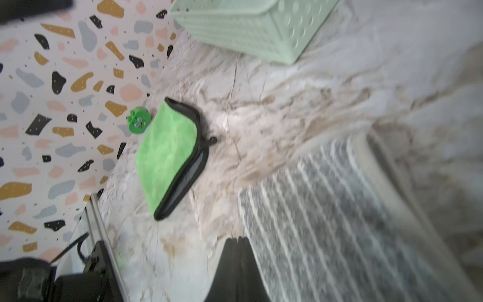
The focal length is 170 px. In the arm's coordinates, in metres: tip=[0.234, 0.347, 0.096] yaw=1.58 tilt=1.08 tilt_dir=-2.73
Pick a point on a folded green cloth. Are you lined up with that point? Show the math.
Folded green cloth: at (167, 157)
Going straight down, the gripper lands at: (284, 246)
Error right in the image ≈ -0.190 m
Error up in the image ≈ 0.124 m
Image right, in the arm's axes = (cos(yaw), sin(yaw)) = (cos(1.58), sin(1.58)) = (-0.009, 1.000)
Image up, in the arm's axes = (-sin(yaw), cos(yaw)) = (-1.000, -0.009)
Move = error right · image right + error up · image up = -0.190 · (-0.009, 1.000) + 0.124 · (-1.000, -0.009) = (-0.122, -0.191) m
New position = tip + move = (0.234, 0.347) + (-0.122, -0.191) = (0.112, 0.156) m
Length of the move = √((-0.122)² + (-0.191)²) = 0.227 m
Lined up (within 0.02 m)? 0.227 ≥ 0.02, so no
